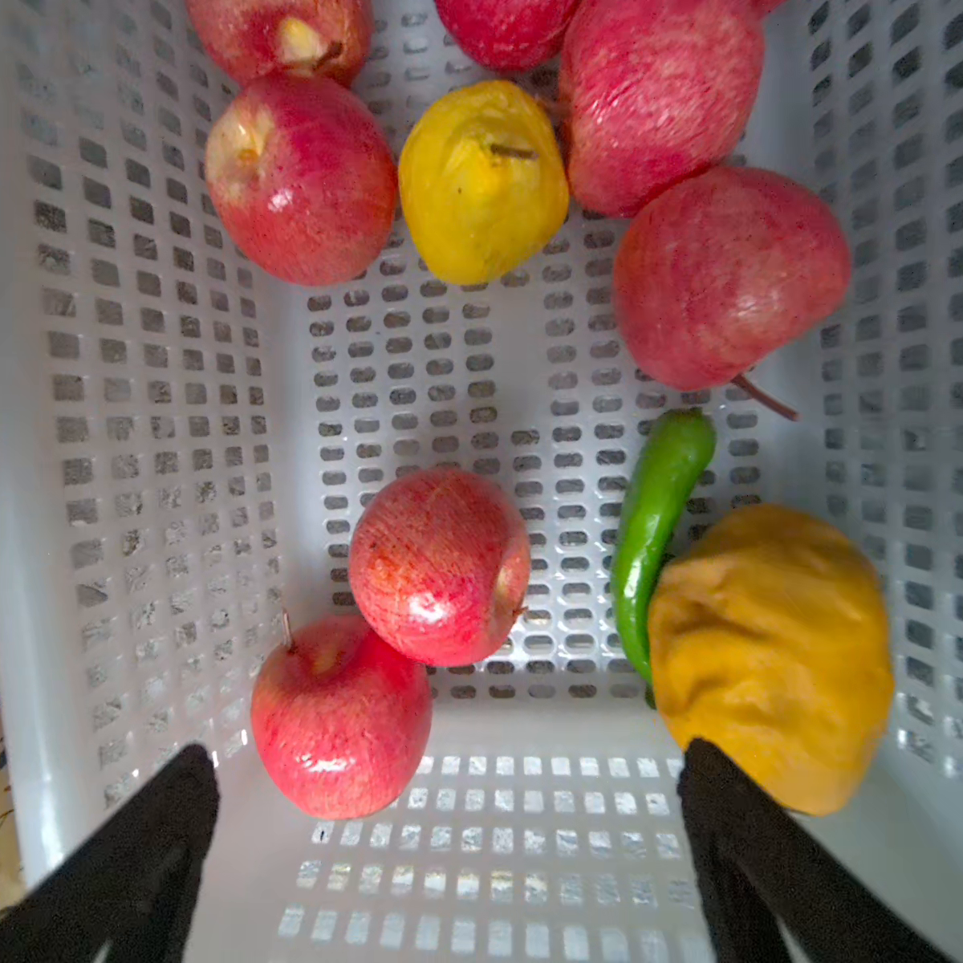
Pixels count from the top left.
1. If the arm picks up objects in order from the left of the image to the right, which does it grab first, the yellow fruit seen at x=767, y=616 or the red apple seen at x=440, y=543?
the red apple
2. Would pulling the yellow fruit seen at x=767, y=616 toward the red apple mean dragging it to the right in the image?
no
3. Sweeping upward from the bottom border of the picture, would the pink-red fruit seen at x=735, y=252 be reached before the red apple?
no
